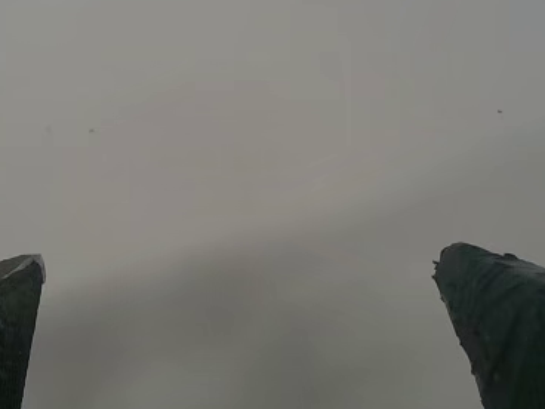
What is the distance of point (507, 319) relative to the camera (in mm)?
86

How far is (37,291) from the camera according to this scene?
9.6 cm

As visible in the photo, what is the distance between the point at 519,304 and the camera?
0.083 m

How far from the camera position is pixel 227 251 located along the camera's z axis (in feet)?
0.510

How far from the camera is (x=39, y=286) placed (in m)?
0.097

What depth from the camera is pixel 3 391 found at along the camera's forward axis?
0.077 m

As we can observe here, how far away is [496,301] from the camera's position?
89 mm
